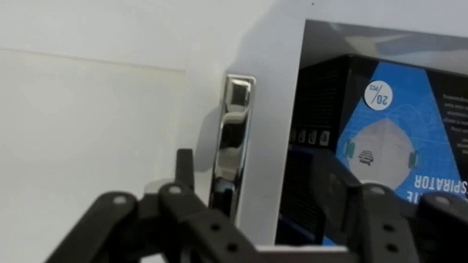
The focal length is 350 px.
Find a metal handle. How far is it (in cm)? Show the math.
Pixel: (236, 108)
Edge pixels: (217, 145), (246, 149)
Span in pixels = √((246 − 217)² + (149 − 145)²) = 29 px
Actual span ≈ 1.3 cm
Depth = focal length × actual span ÷ span in pixels = 350 × 1.3 ÷ 29 = 15.7 cm
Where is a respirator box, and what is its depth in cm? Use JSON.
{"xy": [397, 115], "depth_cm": 25.7}
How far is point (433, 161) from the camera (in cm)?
26.2
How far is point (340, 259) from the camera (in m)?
0.092
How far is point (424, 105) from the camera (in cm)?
25.9
